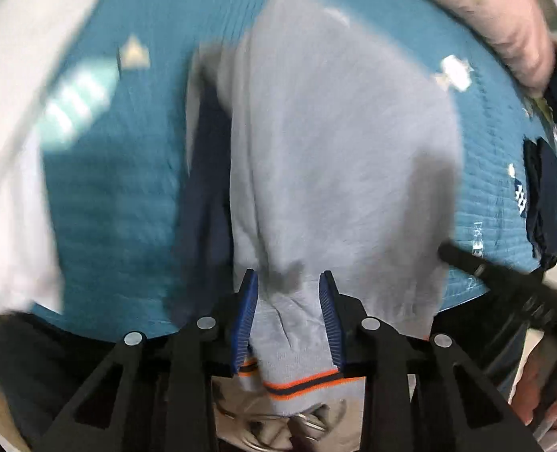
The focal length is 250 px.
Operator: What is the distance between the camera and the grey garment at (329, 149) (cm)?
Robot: Roughly 14.5cm from the viewpoint.
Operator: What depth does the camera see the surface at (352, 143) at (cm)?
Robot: It's 15.1cm away.
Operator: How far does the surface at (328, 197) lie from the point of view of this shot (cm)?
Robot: Close to 14.8cm.
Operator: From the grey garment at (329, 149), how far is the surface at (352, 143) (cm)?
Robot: Approximately 2.0cm.
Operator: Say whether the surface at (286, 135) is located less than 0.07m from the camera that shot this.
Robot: No
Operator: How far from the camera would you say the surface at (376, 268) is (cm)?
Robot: 17.0cm or so.
